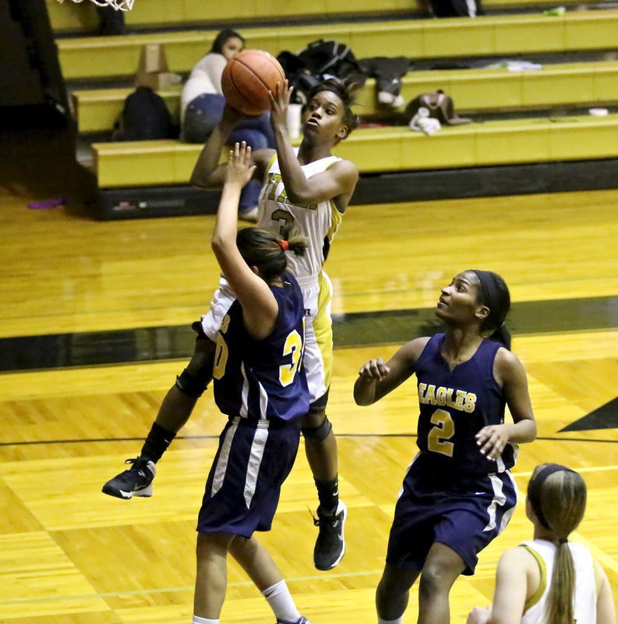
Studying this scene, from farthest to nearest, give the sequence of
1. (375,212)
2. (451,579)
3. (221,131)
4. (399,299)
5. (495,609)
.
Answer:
(375,212)
(399,299)
(221,131)
(451,579)
(495,609)

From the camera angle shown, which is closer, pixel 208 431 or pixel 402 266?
pixel 208 431

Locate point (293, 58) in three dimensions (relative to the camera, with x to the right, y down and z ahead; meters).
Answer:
(-0.13, -2.15, 20.76)

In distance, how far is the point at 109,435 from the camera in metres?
11.5

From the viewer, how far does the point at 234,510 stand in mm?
7195

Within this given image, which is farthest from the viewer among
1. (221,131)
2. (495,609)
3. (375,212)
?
(375,212)

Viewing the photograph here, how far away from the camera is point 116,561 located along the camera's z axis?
909 cm

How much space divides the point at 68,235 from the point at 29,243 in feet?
1.79

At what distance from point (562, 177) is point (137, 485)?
44.8ft

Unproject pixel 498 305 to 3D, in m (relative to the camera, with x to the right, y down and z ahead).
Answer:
(0.54, -0.02, 6.96)

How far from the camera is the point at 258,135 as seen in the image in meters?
19.6

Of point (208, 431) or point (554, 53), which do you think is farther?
point (554, 53)

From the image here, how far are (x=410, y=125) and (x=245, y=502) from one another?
1427 centimetres

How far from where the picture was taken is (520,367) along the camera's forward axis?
6.87 metres

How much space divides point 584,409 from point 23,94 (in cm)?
1674

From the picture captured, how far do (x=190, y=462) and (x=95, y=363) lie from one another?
2.77 metres

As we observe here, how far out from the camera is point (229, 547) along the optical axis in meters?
7.33

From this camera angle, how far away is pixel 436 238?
18536 mm

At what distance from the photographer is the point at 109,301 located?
51.8 feet

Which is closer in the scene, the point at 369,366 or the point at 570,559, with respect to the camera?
the point at 570,559

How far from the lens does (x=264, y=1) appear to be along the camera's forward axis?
76.4ft

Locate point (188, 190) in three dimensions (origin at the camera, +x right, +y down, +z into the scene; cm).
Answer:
(-99, -100, 2028)

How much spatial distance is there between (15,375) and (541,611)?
8.03m
